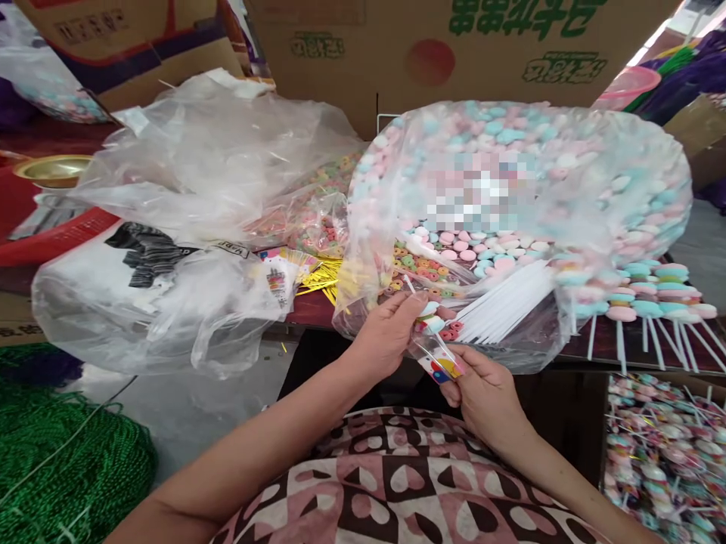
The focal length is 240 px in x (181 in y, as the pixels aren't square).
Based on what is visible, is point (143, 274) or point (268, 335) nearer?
point (143, 274)

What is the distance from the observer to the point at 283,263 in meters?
0.385

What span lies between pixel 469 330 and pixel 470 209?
0.242 metres

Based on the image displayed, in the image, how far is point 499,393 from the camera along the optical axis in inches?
8.13

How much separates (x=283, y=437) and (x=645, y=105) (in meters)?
2.735

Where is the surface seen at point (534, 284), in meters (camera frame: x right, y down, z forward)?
(0.243, 0.024, 0.320)

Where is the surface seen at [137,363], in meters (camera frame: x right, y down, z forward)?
(-0.275, 0.148, 0.305)

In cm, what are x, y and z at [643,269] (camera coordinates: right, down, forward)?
(39.8, -0.6, 31.3)

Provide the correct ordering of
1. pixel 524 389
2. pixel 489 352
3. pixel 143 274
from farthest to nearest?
pixel 524 389, pixel 143 274, pixel 489 352

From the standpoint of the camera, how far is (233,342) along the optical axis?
1.048ft

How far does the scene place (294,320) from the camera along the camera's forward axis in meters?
0.346

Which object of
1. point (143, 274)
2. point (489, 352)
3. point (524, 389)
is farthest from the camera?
point (524, 389)

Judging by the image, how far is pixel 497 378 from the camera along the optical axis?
217 mm

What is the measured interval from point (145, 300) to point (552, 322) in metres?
0.574

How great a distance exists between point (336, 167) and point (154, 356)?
0.479m

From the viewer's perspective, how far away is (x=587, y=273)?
0.302 metres

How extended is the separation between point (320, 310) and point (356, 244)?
142mm

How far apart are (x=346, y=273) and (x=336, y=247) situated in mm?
64

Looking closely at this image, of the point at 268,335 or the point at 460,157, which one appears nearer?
the point at 460,157

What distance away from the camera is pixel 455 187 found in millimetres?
377

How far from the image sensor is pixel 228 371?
0.305 meters

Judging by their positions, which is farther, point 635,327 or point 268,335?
point 268,335

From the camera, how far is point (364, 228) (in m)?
0.380
